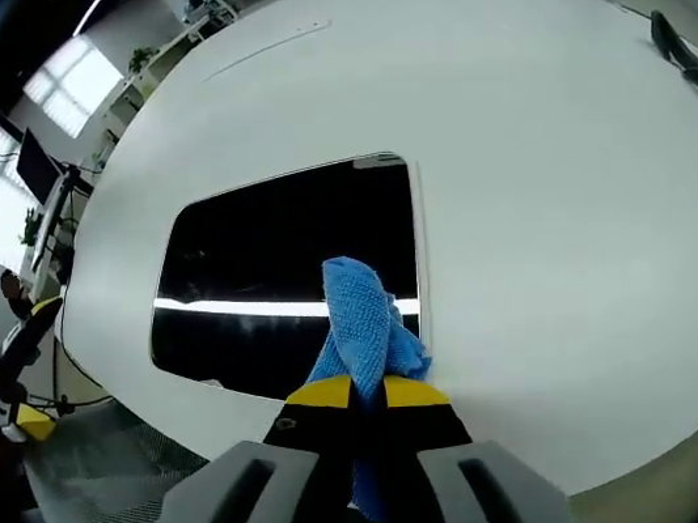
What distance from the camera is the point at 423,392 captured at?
0.290 ft

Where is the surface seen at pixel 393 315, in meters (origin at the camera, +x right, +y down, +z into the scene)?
(0.020, 0.025, 0.121)

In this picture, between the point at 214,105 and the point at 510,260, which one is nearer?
the point at 510,260

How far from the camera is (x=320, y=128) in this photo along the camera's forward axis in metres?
0.22

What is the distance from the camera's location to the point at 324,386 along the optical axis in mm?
93

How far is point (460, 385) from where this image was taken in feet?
0.40

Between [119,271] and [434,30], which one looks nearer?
[434,30]

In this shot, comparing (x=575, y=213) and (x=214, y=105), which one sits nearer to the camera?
(x=575, y=213)

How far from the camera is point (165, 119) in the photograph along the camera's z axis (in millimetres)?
424

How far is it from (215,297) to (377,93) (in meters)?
0.22

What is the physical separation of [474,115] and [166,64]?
4.41 metres

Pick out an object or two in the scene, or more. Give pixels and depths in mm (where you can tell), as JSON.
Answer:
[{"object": "blue cleaning cloth", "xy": [360, 322], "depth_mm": 108}, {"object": "mirror", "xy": [271, 269]}, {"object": "white table", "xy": [546, 171], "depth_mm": 142}]

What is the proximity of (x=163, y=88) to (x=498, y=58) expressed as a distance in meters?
0.96

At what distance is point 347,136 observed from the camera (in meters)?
0.21

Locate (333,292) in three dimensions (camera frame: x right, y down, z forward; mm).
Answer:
(-7, 14, 121)

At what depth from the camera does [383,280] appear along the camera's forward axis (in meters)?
0.15

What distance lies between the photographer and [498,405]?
111mm

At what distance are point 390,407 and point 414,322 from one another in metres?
0.06
